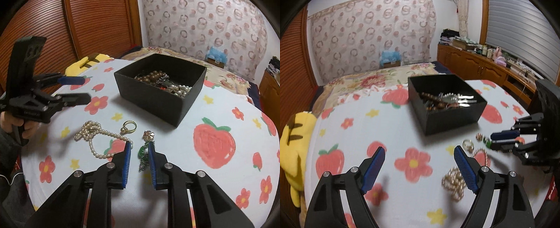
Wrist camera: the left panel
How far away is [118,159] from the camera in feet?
0.299

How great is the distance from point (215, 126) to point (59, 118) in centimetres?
31.4

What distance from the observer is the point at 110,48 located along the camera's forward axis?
2.969ft

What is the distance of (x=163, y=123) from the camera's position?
0.163 m

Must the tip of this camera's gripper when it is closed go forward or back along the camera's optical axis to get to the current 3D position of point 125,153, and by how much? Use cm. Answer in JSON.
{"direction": "back", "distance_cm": 2.9}

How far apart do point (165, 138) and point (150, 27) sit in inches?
91.15

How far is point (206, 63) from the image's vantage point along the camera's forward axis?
3.030 feet

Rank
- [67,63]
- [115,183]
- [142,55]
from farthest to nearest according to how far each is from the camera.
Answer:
[142,55], [67,63], [115,183]

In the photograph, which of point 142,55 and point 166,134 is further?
point 142,55

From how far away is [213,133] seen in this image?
0.454 ft

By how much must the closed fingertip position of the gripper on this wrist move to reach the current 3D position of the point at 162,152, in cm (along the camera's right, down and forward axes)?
(2.8, 0.8, 0.4)

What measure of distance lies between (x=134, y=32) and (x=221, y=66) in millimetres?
1354

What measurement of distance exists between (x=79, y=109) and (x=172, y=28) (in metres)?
2.085

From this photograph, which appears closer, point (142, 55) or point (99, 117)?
point (99, 117)

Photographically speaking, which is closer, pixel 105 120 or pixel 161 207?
pixel 161 207

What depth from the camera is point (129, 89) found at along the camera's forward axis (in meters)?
0.175

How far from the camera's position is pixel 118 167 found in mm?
80

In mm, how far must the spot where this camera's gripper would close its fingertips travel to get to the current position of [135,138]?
24

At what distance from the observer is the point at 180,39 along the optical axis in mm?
1448

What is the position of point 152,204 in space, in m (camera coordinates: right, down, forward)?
(0.015, 0.097, 0.092)

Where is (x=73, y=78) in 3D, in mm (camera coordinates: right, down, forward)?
(-135, -81, 180)

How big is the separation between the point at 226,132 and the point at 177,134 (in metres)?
0.090

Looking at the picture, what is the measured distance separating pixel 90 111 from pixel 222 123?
0.248 metres

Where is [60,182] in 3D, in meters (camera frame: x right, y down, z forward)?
(-0.122, 0.100, 0.110)

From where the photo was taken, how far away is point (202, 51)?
1.375 m

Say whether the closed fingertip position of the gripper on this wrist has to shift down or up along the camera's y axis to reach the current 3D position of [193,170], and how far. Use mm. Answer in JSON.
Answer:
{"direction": "down", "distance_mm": 29}

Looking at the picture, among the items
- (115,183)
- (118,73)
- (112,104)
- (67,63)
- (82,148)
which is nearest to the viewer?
(115,183)
